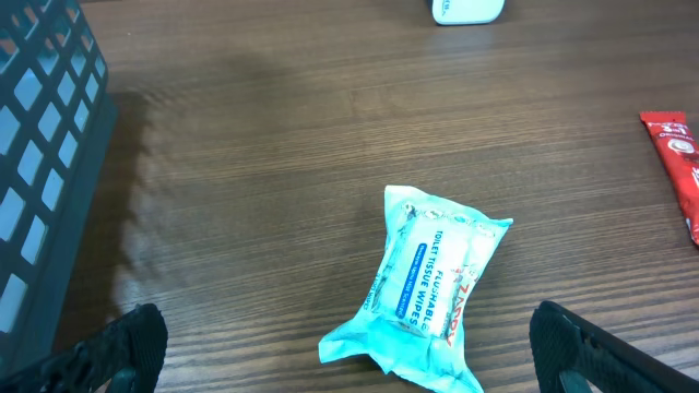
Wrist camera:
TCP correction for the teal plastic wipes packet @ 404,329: right by 0.027 m and down by 0.060 m
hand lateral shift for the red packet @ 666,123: right by 0.279 m
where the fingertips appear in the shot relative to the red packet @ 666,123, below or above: below
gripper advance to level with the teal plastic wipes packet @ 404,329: 0.055 m
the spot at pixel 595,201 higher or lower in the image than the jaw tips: higher
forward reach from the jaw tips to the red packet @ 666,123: 0.237 m
